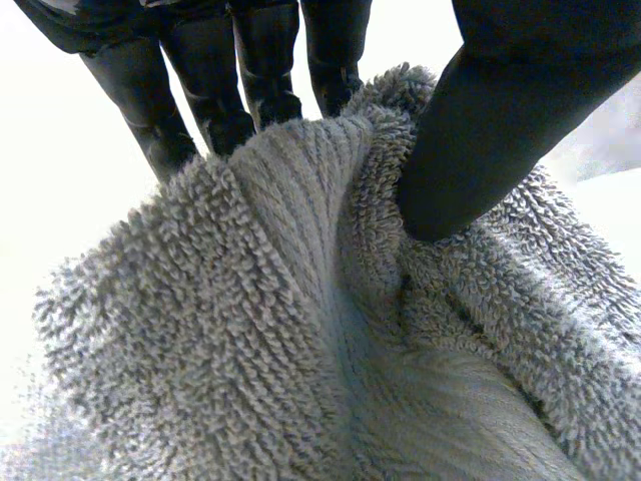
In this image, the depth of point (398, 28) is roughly 33.4 inches.
